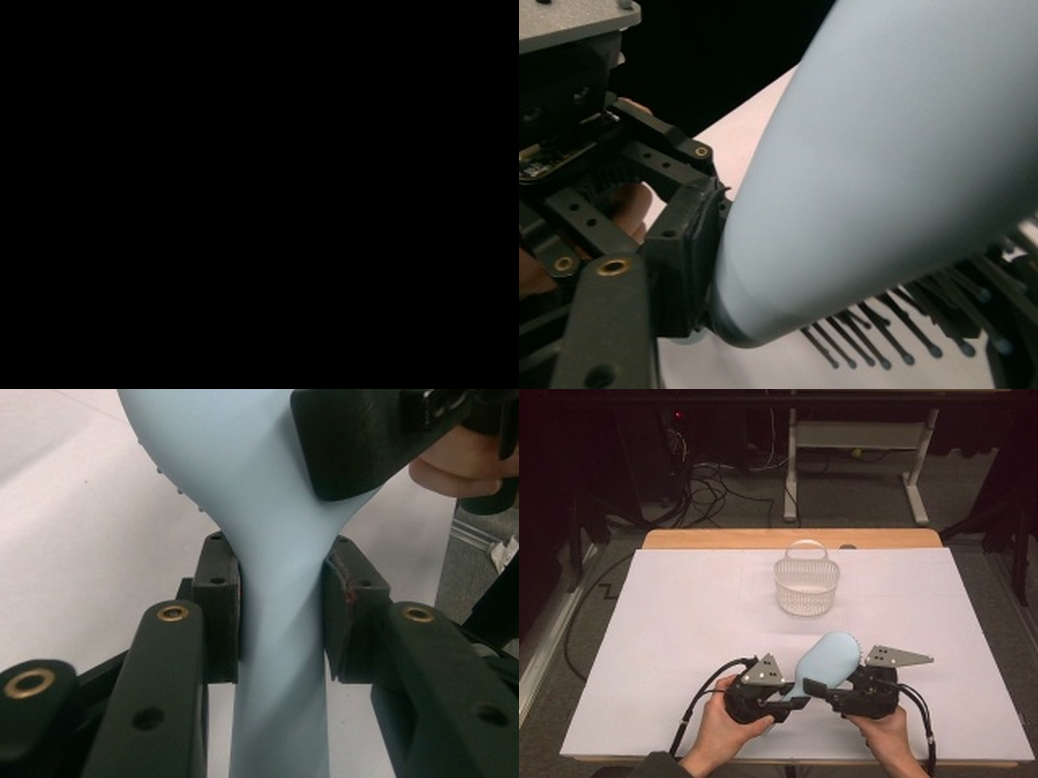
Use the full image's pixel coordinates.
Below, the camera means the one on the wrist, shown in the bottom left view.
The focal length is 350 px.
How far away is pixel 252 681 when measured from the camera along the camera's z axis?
93 millimetres

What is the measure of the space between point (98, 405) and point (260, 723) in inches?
9.58

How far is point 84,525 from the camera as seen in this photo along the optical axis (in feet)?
0.618

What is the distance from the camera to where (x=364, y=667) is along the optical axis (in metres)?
0.083

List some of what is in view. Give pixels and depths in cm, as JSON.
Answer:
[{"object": "handle", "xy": [279, 657], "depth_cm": 9.0}]

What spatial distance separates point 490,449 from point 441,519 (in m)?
0.095

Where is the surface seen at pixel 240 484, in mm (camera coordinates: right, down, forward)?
(-4, -23, 80)

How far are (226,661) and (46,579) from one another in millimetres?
127

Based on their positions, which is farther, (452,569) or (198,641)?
(452,569)

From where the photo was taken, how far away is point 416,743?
0.060 m

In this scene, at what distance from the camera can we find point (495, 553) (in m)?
1.197

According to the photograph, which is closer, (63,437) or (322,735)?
(322,735)

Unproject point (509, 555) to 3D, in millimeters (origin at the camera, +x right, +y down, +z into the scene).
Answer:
(862, -98, 1205)

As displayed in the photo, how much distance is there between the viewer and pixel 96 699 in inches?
2.66

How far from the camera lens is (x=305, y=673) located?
0.090 meters

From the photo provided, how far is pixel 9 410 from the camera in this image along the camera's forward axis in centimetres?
22.2

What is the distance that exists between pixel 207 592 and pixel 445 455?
135 millimetres

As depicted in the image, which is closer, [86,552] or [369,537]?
[86,552]
